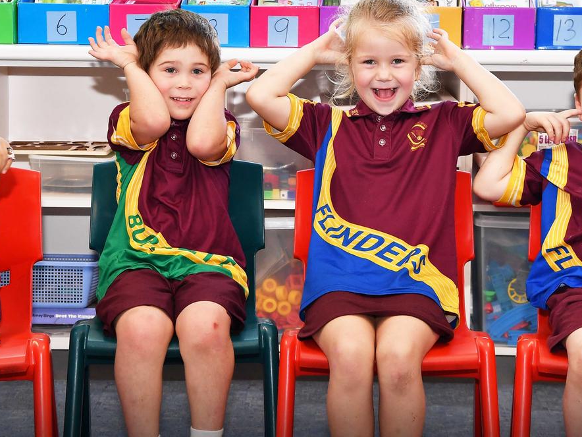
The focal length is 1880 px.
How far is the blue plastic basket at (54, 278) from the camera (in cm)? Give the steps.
Edges: (0, 281), (98, 281)
Real span ≈ 19.1 cm
Span in pixels = 98 - 0 = 98 px
Depth = focal length × real span / span in pixels = 1880 × 19.1 / 98 = 366.4 cm
